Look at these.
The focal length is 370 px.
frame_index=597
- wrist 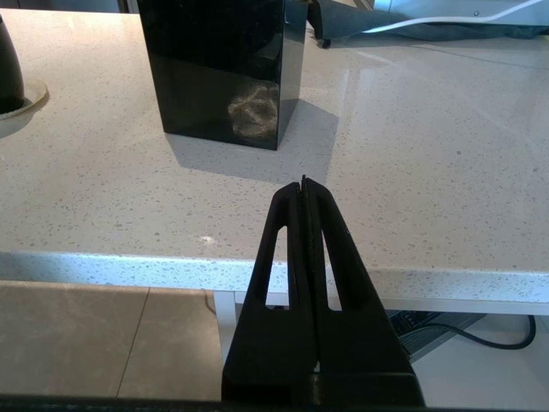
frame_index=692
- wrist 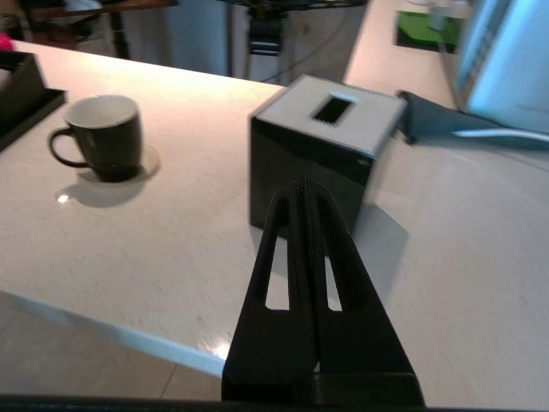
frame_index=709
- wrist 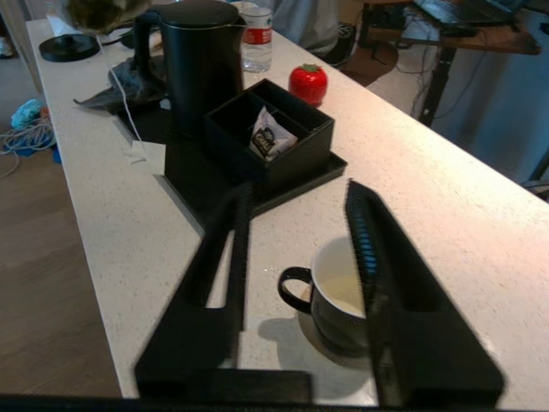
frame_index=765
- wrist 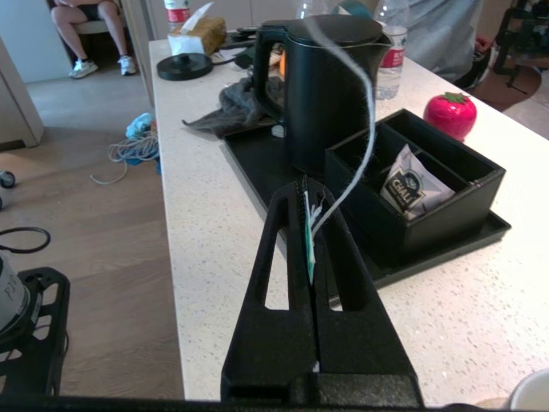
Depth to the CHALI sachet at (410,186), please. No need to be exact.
about 393 mm
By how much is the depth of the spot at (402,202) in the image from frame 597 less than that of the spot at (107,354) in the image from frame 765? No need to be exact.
934 mm
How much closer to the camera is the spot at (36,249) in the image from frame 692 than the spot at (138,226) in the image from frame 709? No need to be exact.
71 mm
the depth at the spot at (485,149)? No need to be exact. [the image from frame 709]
about 1686 mm
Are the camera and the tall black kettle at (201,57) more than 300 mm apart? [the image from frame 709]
yep
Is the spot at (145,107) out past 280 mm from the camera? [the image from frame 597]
yep
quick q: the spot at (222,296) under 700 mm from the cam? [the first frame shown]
yep
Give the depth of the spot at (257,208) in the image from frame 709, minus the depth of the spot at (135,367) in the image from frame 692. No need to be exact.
-674 mm
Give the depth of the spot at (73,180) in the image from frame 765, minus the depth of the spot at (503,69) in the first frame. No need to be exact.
1561 mm
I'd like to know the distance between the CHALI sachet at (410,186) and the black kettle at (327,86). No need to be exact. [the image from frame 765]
about 161 mm
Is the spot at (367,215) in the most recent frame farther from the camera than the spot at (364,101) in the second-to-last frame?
nope
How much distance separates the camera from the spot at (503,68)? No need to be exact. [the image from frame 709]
about 1508 mm
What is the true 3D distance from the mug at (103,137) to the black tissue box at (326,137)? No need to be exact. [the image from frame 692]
about 277 mm
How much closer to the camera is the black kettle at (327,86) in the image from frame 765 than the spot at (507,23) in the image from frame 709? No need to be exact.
741 mm
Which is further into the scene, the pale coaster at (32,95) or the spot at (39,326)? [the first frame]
the spot at (39,326)
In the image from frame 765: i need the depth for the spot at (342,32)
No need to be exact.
about 445 mm
